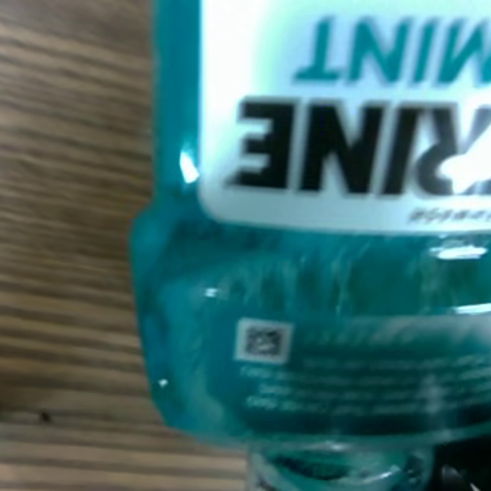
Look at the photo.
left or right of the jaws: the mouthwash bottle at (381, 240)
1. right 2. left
1
